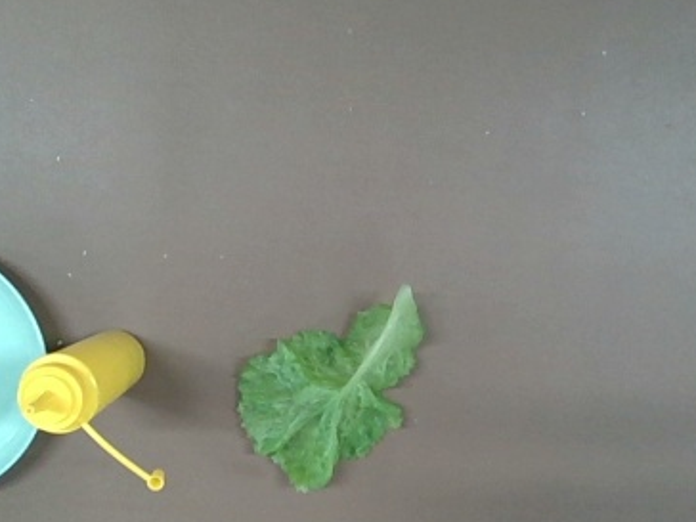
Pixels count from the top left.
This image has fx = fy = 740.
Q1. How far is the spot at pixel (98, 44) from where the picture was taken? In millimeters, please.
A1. 547

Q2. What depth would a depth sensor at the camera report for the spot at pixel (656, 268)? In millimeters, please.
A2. 579

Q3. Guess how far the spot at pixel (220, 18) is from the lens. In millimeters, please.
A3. 552

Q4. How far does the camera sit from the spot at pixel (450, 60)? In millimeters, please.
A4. 564

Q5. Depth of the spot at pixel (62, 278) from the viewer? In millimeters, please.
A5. 551

